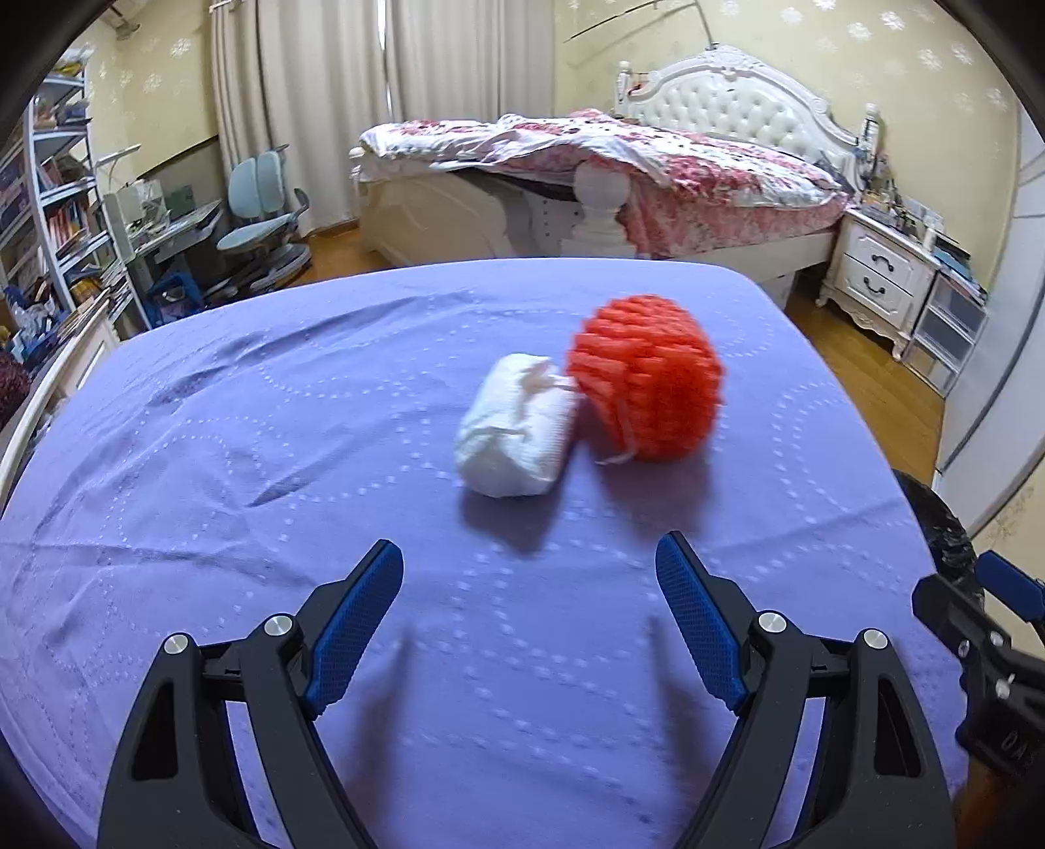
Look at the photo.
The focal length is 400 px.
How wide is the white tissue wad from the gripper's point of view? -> About 4.1 cm.
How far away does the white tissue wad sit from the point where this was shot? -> Roughly 13.8 cm from the viewpoint.
